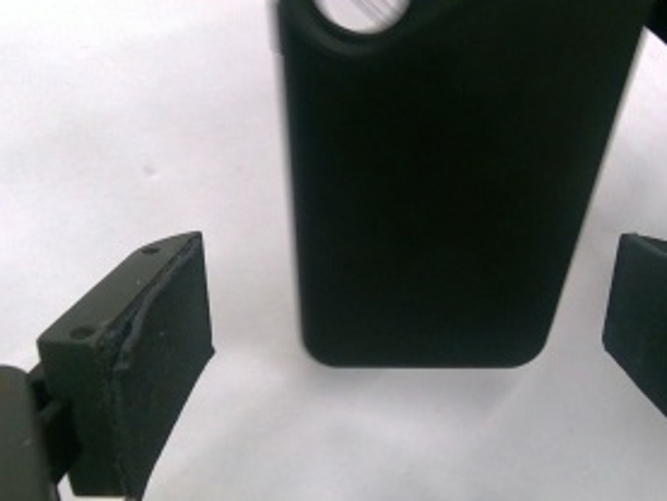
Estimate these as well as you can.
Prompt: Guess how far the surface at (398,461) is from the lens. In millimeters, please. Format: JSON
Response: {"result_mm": 185}

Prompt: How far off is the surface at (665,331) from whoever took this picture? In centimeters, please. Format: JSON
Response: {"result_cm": 8.1}

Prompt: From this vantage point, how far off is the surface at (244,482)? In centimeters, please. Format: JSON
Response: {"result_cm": 16.7}

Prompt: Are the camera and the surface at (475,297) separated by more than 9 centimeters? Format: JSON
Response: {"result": true}

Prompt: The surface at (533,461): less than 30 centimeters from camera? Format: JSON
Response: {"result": true}

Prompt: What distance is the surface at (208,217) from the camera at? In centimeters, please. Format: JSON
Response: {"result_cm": 20.8}

